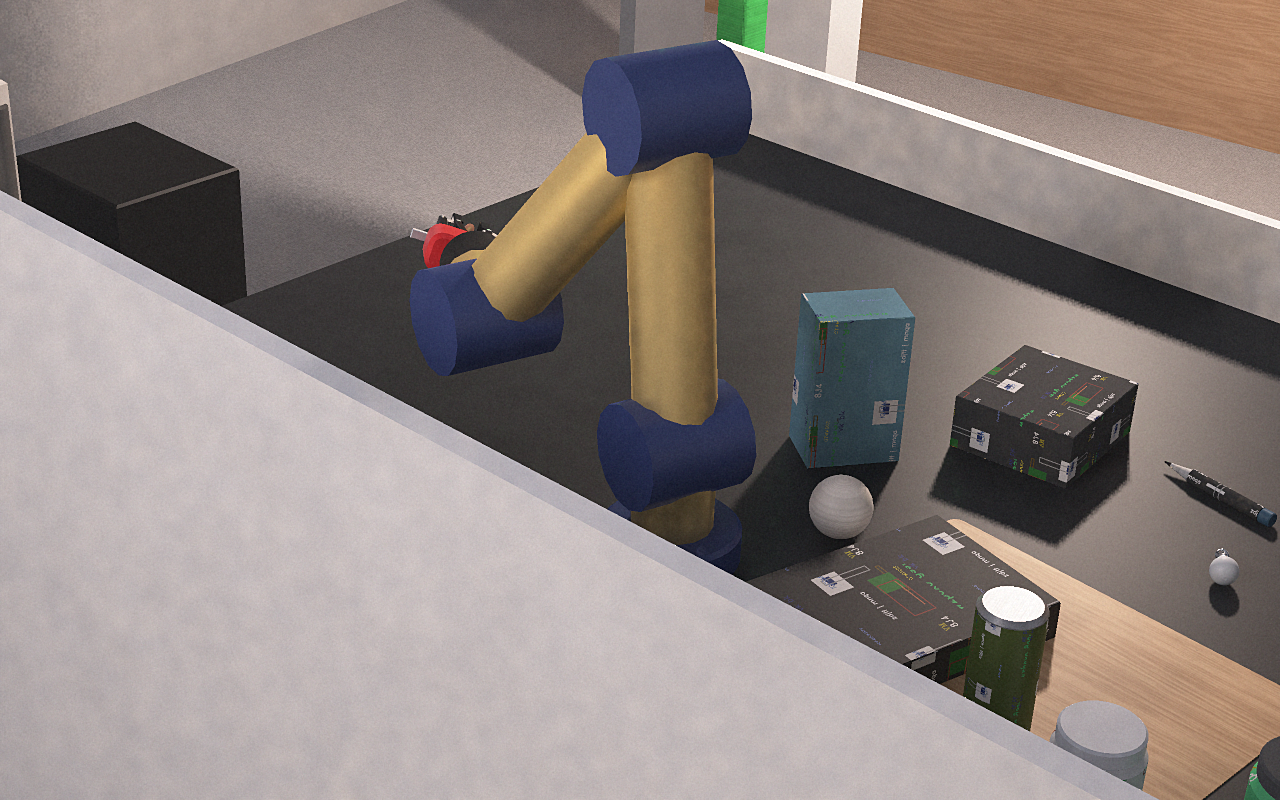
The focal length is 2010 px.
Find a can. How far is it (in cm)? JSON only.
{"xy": [1007, 653], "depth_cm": 145.4}
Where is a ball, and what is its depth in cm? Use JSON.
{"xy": [841, 507], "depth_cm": 174.6}
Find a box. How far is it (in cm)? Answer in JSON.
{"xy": [851, 377], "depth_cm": 184.6}
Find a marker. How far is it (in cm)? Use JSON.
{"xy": [1226, 495], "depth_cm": 185.1}
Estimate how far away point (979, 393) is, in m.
1.912
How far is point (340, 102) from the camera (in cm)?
481.5
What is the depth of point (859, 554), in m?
1.694
